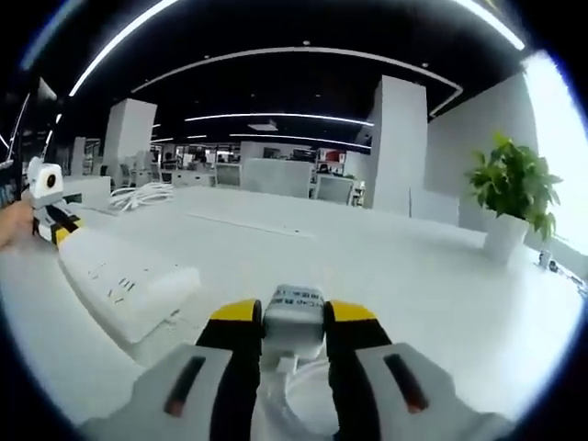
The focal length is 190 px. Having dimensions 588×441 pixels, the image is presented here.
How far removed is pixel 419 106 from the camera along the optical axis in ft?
6.237

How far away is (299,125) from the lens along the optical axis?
179.28 inches

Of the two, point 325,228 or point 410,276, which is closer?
point 410,276

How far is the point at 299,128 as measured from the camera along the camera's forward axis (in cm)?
456.9

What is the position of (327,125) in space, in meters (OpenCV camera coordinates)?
(0.865, -2.365, 4.443)

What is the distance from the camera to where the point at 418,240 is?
1.381 feet

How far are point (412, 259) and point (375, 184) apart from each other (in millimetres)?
2241

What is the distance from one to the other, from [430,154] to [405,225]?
311.0cm

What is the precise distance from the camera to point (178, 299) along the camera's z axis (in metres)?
0.137

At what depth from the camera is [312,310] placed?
0.098m

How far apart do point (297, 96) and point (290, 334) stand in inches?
169.61

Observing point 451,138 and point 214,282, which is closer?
point 214,282

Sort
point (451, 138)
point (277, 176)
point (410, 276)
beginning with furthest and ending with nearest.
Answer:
point (451, 138) > point (277, 176) > point (410, 276)

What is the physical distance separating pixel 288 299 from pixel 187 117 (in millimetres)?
5694

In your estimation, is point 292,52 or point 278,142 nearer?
point 292,52

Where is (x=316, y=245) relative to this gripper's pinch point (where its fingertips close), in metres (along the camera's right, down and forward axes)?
(0.027, -0.011, 0.192)

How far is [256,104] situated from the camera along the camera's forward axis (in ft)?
13.118

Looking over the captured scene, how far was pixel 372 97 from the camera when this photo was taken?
2.655 m

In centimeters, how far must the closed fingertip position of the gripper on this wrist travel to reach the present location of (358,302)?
7.4

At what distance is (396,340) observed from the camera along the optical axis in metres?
0.115

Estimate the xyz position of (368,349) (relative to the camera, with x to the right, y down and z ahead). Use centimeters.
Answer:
(3.0, 5.2, 6.1)

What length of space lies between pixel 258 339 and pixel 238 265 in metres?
0.152

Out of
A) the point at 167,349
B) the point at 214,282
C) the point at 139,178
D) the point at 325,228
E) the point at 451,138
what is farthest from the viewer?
the point at 139,178

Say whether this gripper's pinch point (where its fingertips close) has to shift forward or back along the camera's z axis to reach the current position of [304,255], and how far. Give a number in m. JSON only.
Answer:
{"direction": "forward", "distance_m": 0.147}

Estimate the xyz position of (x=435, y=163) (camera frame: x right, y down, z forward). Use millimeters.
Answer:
(2405, -931, 2530)

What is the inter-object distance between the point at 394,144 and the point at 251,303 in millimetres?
2626

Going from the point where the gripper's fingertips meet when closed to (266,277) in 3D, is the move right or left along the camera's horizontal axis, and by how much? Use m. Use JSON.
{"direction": "left", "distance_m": 0.040}
